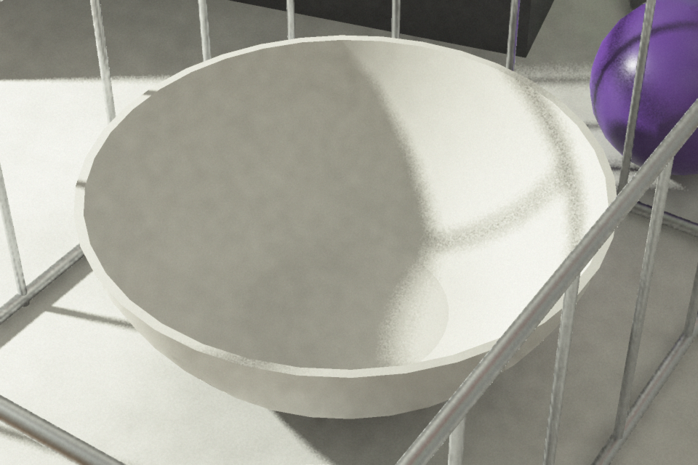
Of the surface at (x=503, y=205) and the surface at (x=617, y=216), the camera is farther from the surface at (x=503, y=205).
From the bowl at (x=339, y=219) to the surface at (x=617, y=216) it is 187 millimeters.
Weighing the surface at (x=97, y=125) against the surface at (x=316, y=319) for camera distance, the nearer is the surface at (x=316, y=319).
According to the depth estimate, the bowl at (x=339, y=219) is 515 millimeters from the camera.
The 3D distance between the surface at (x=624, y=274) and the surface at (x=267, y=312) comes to 127 millimeters.
